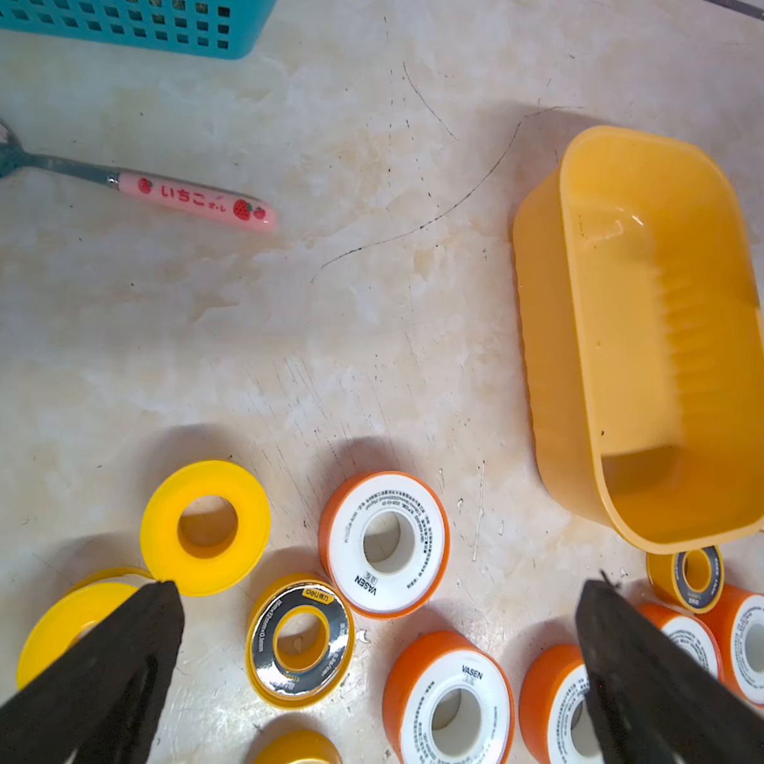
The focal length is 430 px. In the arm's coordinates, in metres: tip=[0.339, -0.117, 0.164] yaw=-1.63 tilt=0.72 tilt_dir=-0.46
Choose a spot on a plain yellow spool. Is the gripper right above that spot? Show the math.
Plain yellow spool: pixel (205, 571)
Where the gripper would land: (281, 517)
Error right in the image ≈ -0.037 m
Error up in the image ≈ -0.017 m
Image right, in the arm's axes = (cos(yaw), sin(yaw)) = (cos(-1.63), sin(-1.63)) = (-0.059, -0.998)
Image up, in the arm's axes = (-sin(yaw), cos(yaw)) = (0.998, -0.059)
Move = error right × image right + error up × image up = -0.037 × (-0.059, -0.998) + (-0.017) × (0.998, -0.059) = (-0.015, 0.038) m
Goal = tip + move = (0.339, -0.117) + (-0.015, 0.038) = (0.324, -0.079) m
Length of the move = √((-0.015)² + 0.038²) = 0.041 m
Lined up (within 0.02 m)? 0.041 ≥ 0.02, so no
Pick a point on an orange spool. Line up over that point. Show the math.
Orange spool: pixel (447, 672)
Where the gripper would land: (281, 517)
Error right in the image ≈ 0.088 m
Error up in the image ≈ -0.077 m
Image right, in the arm's axes = (cos(yaw), sin(yaw)) = (cos(-1.63), sin(-1.63)) = (-0.059, -0.998)
Image up, in the arm's axes = (-sin(yaw), cos(yaw)) = (0.998, -0.059)
Move = error right × image right + error up × image up = 0.088 × (-0.059, -0.998) + (-0.077) × (0.998, -0.059) = (-0.082, -0.083) m
Goal = tip + move = (0.339, -0.117) + (-0.082, -0.083) = (0.257, -0.200) m
Length of the move = √((-0.082)² + (-0.083)²) = 0.117 m
Lined up to begin with (within 0.02 m)? 0.117 ≥ 0.02, so no
